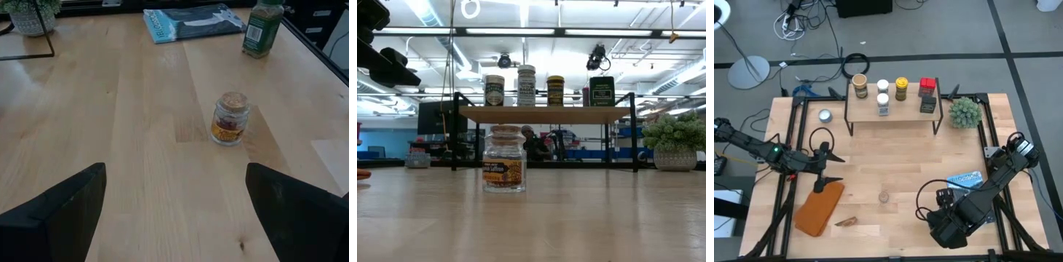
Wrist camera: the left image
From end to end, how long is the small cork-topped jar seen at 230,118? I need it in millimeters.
65 millimeters

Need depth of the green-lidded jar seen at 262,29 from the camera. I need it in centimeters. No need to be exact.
41 centimeters

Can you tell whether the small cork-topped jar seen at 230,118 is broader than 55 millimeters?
no

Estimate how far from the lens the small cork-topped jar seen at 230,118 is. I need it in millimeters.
270 millimeters

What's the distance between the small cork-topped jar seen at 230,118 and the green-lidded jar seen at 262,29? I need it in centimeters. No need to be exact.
24 centimeters

